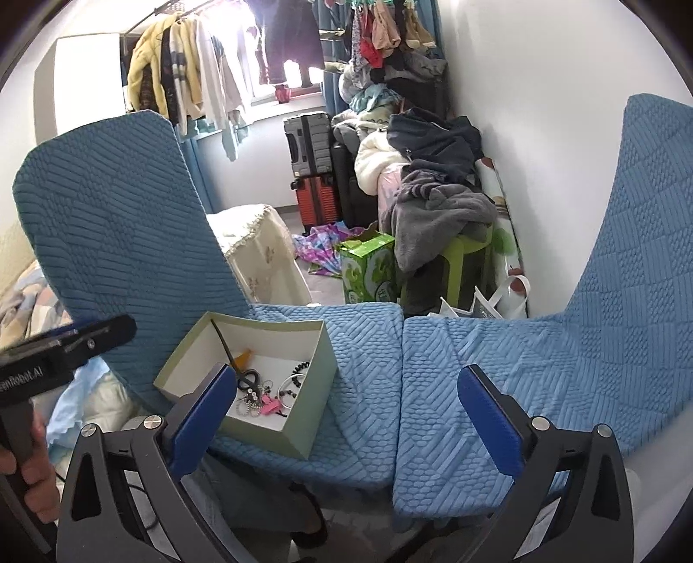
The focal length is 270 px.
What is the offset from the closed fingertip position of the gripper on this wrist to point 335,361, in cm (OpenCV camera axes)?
(-1.4, 8.1, 29.2)

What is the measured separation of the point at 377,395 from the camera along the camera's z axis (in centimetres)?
38.3

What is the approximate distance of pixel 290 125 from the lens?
1335mm

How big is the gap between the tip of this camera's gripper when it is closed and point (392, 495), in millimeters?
267

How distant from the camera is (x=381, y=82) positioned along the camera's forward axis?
105.5 cm

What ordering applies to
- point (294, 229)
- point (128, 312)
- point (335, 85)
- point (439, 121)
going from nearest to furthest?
1. point (128, 312)
2. point (439, 121)
3. point (335, 85)
4. point (294, 229)

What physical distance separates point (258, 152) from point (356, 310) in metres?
2.06

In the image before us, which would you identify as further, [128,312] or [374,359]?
[374,359]

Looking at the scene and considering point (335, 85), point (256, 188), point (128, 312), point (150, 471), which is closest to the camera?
point (150, 471)

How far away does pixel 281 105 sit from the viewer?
166.4 cm

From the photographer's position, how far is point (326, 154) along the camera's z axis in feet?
4.74

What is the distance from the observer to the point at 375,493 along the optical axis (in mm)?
277

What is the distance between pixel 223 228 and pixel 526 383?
0.80 metres

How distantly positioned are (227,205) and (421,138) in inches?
81.03

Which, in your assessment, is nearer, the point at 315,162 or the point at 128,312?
the point at 128,312

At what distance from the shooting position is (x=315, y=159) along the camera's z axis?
4.784 ft

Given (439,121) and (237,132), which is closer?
(439,121)

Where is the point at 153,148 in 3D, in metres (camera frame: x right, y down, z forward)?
(-0.337, -0.249, 0.333)

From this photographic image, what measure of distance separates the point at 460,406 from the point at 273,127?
227.6 cm

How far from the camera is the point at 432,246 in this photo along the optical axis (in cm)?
71.0

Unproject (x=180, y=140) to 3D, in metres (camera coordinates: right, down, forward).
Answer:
(-1.124, -1.025, 1.373)

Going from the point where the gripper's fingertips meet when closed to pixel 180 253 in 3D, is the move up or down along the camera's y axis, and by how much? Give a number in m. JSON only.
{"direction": "up", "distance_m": 0.101}

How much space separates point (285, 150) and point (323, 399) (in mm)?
2157

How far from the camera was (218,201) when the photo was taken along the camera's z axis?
2282mm

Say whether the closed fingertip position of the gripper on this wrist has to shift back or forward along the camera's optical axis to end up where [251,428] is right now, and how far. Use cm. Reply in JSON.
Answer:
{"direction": "forward", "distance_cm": 13.7}

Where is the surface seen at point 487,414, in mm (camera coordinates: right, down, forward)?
(52, 46, 78)

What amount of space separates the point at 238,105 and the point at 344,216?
0.94 m
